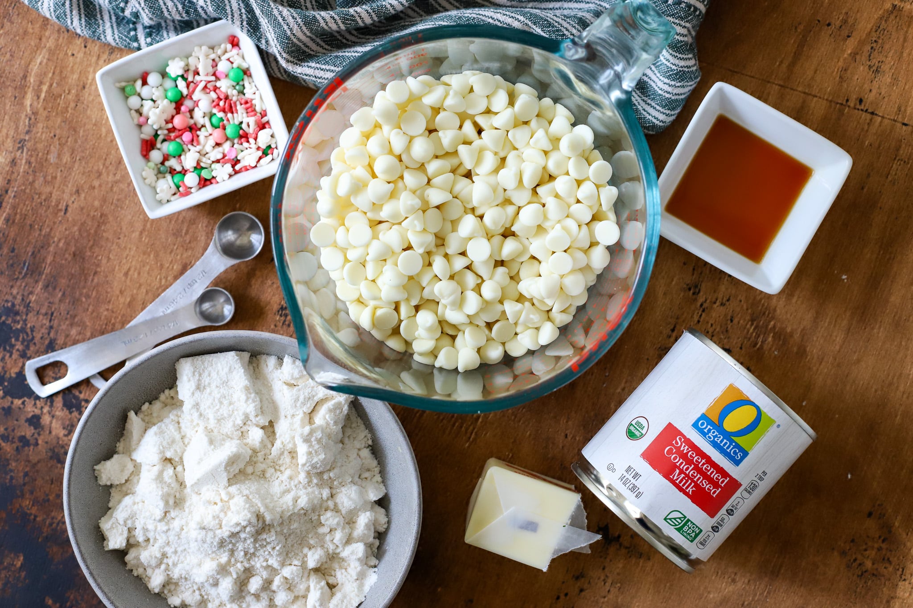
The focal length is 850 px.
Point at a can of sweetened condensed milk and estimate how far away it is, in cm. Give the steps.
Location: (692, 451)
Edges: (626, 522), (758, 380)
Apparent span = √((758 − 626)² + (522 − 380)²) = 194 px
Actual span ≈ 8.4 cm
Depth = focal length × actual span / apparent span = 850 × 8.4 / 194 = 36.8 cm
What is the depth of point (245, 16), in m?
0.402
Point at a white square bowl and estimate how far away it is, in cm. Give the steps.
Location: (798, 215)
Edges: (747, 93), (769, 291)
Apparent span = √((769 − 747)² + (291 − 93)²) = 199 px
Actual span ≈ 9.1 cm
Depth = focal length × actual span / apparent span = 850 × 9.1 / 199 = 38.9 cm
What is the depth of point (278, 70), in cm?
41.4
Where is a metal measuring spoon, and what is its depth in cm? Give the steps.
Location: (129, 340)
Edges: (29, 382), (232, 300)
Apparent span = √((232 − 29)² + (382 − 300)²) = 219 px
Actual span ≈ 10.6 cm
Depth = focal length × actual span / apparent span = 850 × 10.6 / 219 = 41.1 cm
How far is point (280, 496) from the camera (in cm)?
38.0
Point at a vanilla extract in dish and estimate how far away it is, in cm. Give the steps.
Location: (738, 189)
Edges: (724, 116), (751, 260)
Apparent span = √((751 − 724)² + (260 − 116)²) = 147 px
Actual span ≈ 6.9 cm
Depth = focal length × actual span / apparent span = 850 × 6.9 / 147 = 39.9 cm
